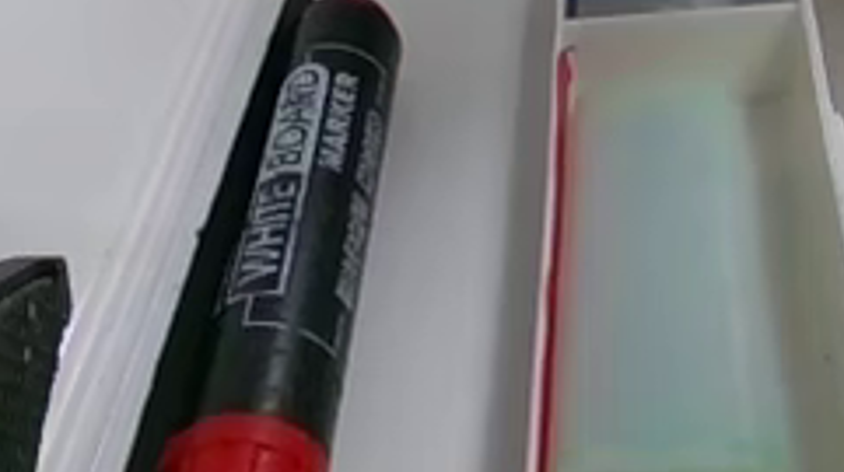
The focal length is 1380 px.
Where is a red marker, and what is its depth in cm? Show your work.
Pixel: (246, 466)
Endpoints: (215, 352), (342, 377)
Apparent size = √((342 - 215)² + (377 - 352)²) = 129 px
Physical size ≈ 1.5 cm
Depth = focal length × physical size / apparent size = 1380 × 1.5 / 129 = 16.0 cm
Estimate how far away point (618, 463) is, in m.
0.15
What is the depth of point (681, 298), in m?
0.17
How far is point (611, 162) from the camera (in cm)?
19.3
